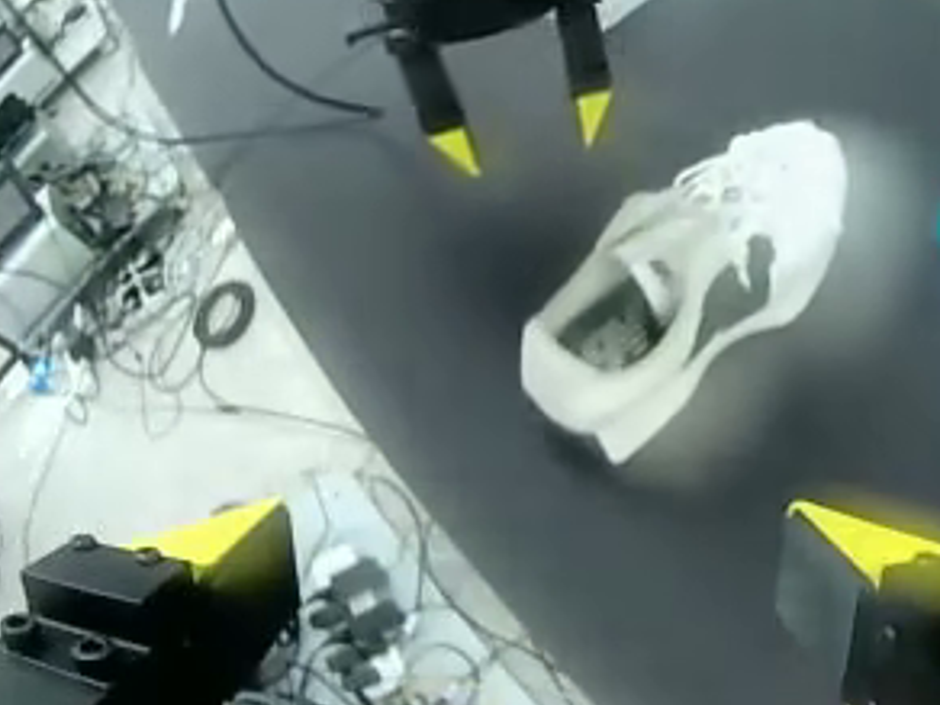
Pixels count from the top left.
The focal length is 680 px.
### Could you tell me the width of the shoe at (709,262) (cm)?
11.7 cm

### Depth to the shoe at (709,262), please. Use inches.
16.1 in

